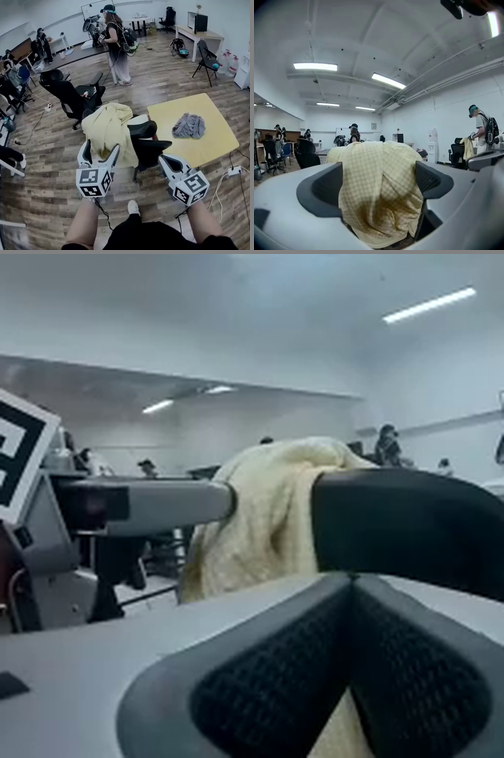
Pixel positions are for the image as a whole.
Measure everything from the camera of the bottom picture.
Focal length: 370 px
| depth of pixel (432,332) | 493.6 cm |
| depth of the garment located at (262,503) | 26.8 cm |
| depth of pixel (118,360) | 367.2 cm |
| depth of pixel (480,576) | 24.5 cm |
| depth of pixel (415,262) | 383.5 cm |
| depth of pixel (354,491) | 25.4 cm |
